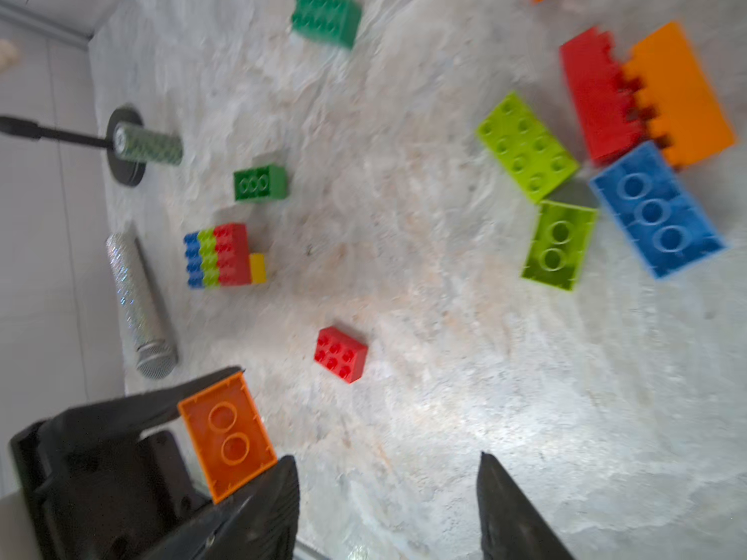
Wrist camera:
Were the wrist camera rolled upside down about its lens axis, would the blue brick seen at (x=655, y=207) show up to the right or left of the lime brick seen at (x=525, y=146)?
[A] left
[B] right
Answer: [A]
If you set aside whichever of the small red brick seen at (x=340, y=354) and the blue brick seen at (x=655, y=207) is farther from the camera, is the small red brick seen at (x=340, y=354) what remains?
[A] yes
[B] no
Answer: [B]
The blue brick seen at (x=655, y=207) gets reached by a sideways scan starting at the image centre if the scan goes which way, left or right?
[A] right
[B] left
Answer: [A]
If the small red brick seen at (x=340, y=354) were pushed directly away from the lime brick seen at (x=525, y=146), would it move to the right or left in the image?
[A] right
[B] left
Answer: [B]
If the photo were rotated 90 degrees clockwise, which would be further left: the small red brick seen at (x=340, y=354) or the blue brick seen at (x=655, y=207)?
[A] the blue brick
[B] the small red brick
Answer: [B]
